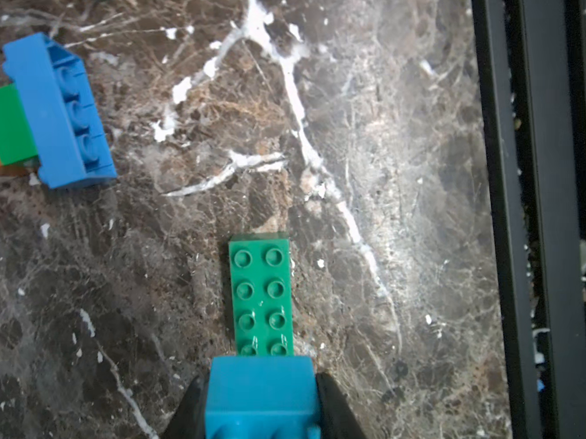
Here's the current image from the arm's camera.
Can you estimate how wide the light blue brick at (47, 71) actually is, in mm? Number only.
37

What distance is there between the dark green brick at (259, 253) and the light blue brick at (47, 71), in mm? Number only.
127

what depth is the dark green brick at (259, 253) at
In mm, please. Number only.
155

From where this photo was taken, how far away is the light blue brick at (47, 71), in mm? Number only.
135

